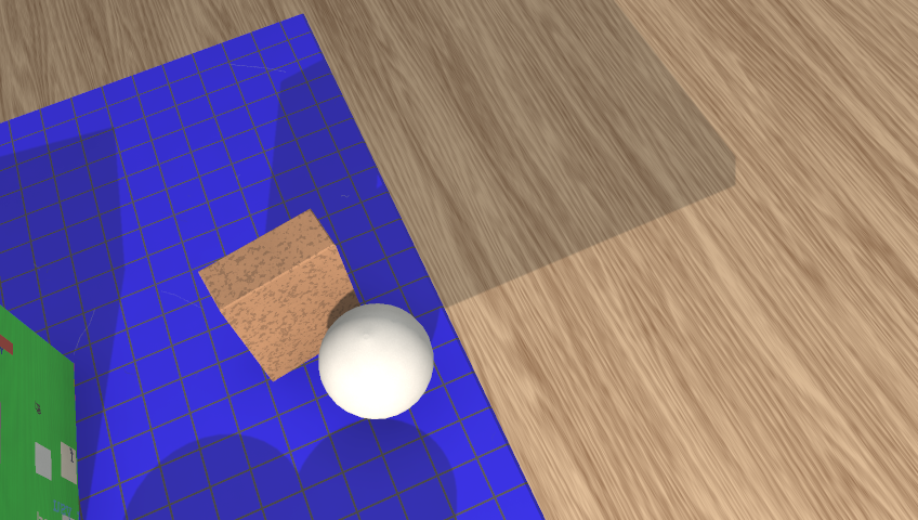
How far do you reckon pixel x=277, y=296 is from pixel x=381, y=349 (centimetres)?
6

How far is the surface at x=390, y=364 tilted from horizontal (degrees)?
36

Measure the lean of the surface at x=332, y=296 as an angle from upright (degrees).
0

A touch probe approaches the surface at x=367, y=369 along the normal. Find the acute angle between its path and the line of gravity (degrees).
33

